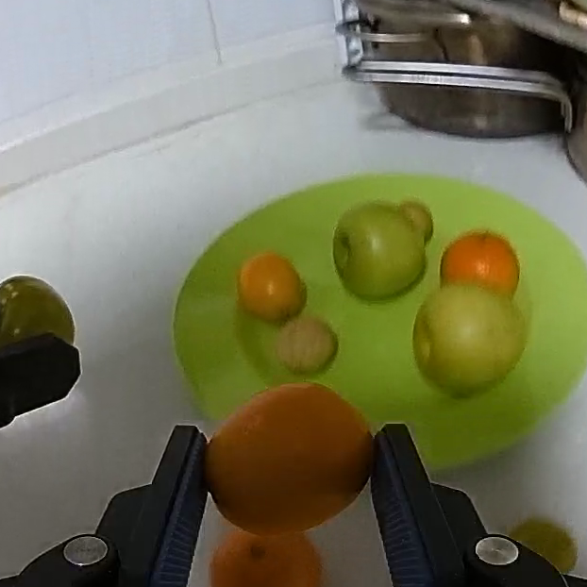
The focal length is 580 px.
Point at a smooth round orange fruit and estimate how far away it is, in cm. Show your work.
Pixel: (272, 293)
Edges: (271, 252), (271, 322)
Size in the image = 322 − 252 = 70 px
Actual size ≈ 3.7 cm
Distance from the camera = focal length × actual size / size in the image = 580 × 3.7 / 70 = 30.7 cm
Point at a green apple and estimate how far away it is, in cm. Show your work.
Pixel: (471, 331)
Edges: (441, 389), (490, 291)
Size in the image = √((490 − 441)² + (389 − 291)²) = 110 px
Actual size ≈ 4.7 cm
Distance from the camera = focal length × actual size / size in the image = 580 × 4.7 / 110 = 24.8 cm
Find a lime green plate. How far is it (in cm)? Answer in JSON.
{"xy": [225, 352], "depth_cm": 28.9}
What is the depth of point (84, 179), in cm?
49.7
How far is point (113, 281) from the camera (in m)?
0.372
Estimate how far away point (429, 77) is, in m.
0.378
